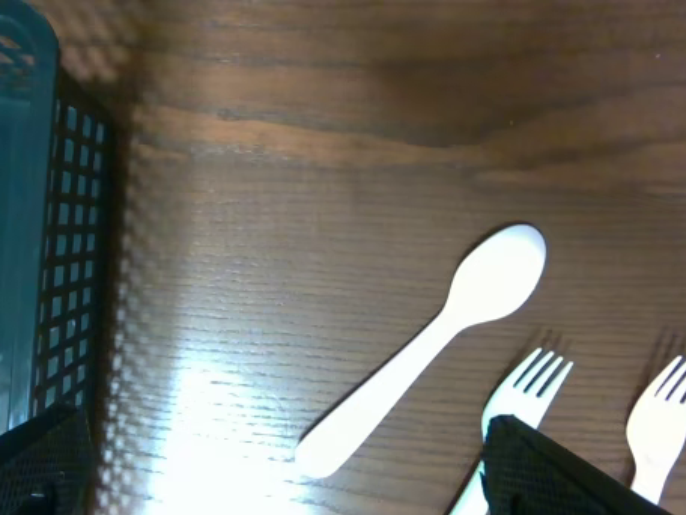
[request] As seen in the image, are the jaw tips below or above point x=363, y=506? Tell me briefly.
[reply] In the image, the jaw tips are above point x=363, y=506.
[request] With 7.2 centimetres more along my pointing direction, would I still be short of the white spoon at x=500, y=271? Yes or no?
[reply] yes
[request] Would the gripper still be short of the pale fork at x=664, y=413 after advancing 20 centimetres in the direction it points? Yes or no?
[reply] no
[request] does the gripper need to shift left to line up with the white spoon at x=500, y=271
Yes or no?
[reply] no
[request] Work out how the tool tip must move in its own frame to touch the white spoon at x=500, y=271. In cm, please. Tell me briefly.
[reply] Shift 10.1 centimetres right, 2.5 centimetres down and 13.6 centimetres forward.
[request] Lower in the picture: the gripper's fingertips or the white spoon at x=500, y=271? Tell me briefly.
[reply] In the picture, the gripper's fingertips appear lower than the white spoon at x=500, y=271.
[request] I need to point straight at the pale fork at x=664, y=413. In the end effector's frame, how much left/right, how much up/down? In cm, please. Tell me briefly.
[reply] Move 17.9 centimetres right and 8.5 centimetres down.
